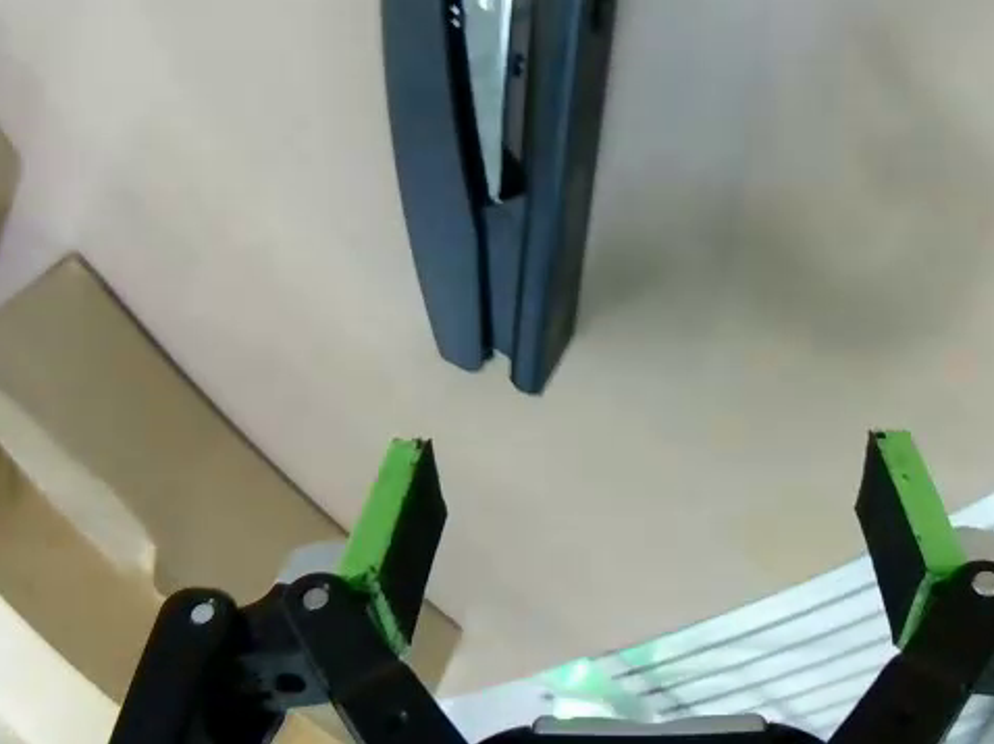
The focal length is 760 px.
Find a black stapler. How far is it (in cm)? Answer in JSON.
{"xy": [498, 50], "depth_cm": 17.4}
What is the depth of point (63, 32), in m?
0.219
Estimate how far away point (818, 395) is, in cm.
22.5
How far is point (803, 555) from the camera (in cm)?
25.6
